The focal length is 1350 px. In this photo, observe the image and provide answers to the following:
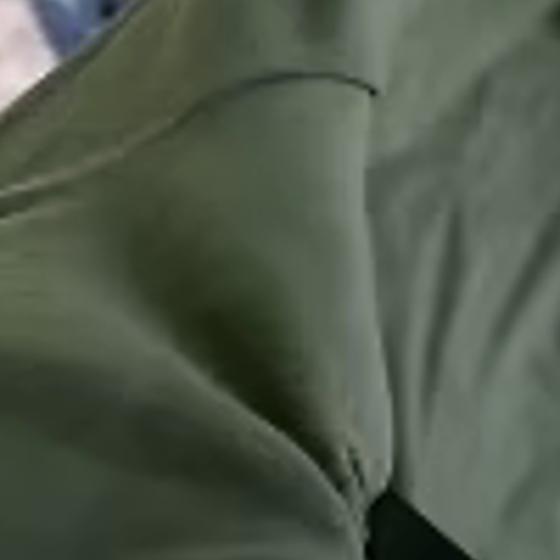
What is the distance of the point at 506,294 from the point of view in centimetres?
50.6

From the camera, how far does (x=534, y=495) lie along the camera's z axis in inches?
20.12

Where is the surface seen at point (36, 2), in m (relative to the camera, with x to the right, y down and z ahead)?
(-0.061, -0.070, 0.346)

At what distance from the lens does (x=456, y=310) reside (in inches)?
19.16

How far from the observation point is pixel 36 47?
34.6 cm

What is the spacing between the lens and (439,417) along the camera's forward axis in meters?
0.48

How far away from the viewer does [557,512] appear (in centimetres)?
51.8

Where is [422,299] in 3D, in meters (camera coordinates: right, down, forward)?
(0.051, 0.007, 0.476)

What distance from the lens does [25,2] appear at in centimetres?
34.4

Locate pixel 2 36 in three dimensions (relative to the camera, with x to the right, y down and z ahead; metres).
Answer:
(-0.068, -0.060, 0.339)

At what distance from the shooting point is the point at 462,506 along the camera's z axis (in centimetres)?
48.3

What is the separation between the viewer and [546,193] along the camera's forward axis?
528 millimetres
